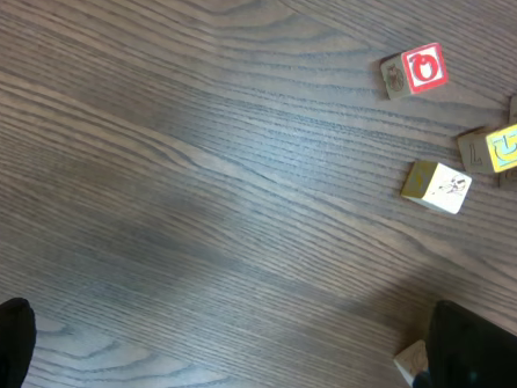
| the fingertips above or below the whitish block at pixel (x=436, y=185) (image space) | below |
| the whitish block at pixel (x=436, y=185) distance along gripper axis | 17.5 centimetres |
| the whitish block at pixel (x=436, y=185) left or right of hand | right |
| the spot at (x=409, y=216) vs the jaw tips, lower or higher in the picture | higher |
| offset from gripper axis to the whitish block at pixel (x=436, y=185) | 15.4 centimetres to the right / 4.6 centimetres down |
